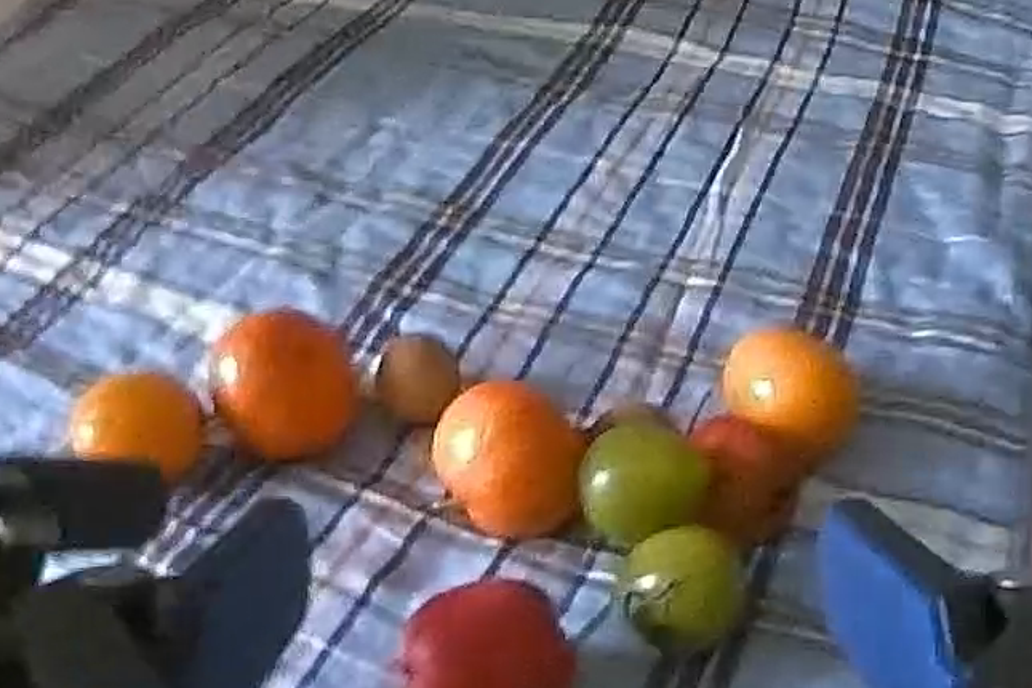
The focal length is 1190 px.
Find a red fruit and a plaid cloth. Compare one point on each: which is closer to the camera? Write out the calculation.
Red fruit: pixel (485, 660), depth ≈ 22.0 cm
Plaid cloth: pixel (584, 132), depth ≈ 44.5 cm
Comparison: 22.0 < 44.5
Answer: red fruit
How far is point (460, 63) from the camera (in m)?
0.49
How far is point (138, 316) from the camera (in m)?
0.36
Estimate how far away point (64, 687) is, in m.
0.07
